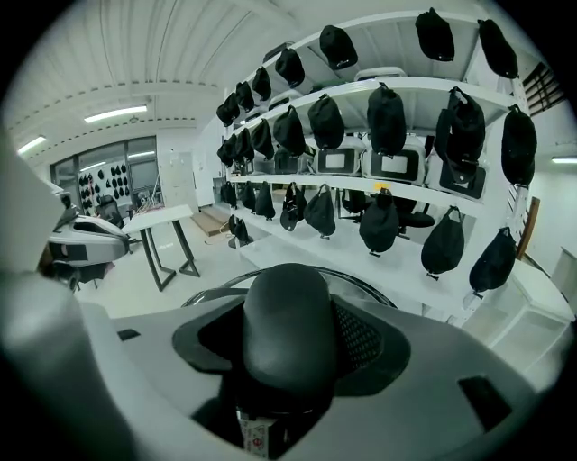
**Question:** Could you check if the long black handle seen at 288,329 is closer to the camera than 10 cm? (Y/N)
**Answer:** Y

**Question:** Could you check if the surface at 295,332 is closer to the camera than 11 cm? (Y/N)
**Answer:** Y

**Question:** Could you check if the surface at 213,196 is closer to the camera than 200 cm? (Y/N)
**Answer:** N

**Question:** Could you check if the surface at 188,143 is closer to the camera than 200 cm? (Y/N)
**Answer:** N

